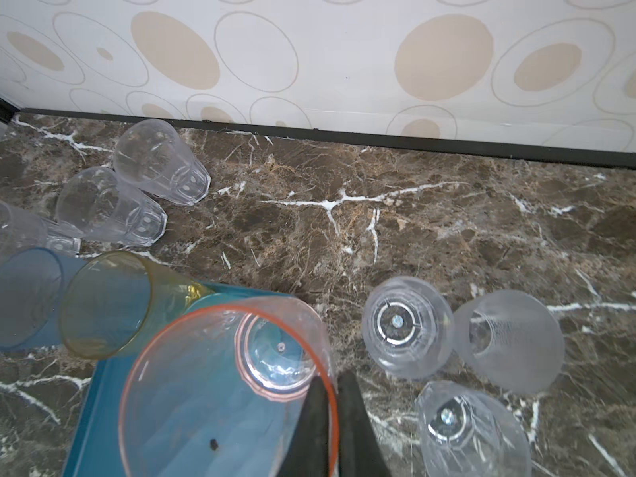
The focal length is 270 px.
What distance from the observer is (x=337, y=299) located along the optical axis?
34.4cm

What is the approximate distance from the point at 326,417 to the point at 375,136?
399 millimetres

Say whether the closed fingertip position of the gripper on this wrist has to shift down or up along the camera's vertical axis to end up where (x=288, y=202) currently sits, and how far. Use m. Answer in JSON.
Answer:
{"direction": "up", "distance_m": 0.098}

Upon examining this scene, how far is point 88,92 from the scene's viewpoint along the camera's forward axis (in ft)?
1.544

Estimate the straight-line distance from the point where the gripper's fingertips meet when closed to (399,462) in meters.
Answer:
0.280

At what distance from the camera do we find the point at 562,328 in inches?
11.54

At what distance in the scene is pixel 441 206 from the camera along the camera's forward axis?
35.1 cm

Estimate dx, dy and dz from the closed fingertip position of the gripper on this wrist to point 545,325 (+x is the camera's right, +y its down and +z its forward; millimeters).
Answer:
(190, 20, 122)

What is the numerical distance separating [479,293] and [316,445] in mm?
323

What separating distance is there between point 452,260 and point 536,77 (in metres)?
0.216

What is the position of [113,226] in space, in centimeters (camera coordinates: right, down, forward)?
(-24.6, -1.4, 34.0)

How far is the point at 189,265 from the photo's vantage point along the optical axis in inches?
15.40

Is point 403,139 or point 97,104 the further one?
point 97,104

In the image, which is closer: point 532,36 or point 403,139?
point 532,36

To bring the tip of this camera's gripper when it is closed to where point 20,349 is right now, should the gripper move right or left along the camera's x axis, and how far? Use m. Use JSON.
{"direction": "left", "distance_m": 0.254}

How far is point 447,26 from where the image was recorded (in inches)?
10.22

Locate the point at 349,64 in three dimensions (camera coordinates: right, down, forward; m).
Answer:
(0.039, -0.200, 0.324)

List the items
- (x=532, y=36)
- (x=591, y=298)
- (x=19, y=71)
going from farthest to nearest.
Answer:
(x=19, y=71) → (x=591, y=298) → (x=532, y=36)

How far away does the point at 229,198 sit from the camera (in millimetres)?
406

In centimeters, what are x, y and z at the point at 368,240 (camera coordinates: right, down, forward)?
(6.9, 0.2, 35.6)

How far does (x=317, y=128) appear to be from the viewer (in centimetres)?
43.2

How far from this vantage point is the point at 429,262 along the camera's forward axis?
0.336 meters

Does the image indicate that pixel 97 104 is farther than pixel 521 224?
Yes

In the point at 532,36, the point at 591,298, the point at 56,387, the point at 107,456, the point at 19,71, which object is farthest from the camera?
the point at 19,71

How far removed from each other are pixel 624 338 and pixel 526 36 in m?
0.326

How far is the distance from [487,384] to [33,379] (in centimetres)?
58.4

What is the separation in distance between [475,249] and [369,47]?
261 millimetres
